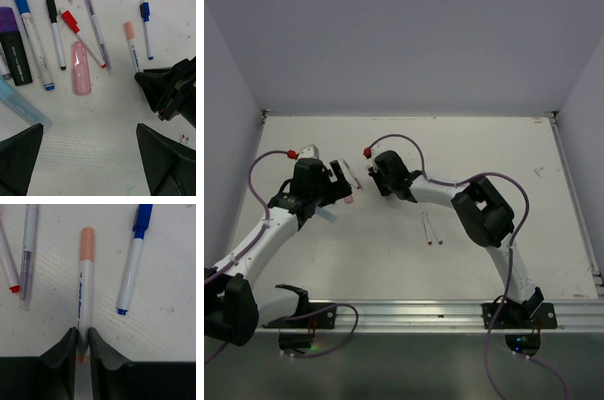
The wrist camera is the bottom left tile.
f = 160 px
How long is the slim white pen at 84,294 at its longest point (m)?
0.126m
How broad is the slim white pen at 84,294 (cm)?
1.3cm
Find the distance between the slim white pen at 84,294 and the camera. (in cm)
14.7cm
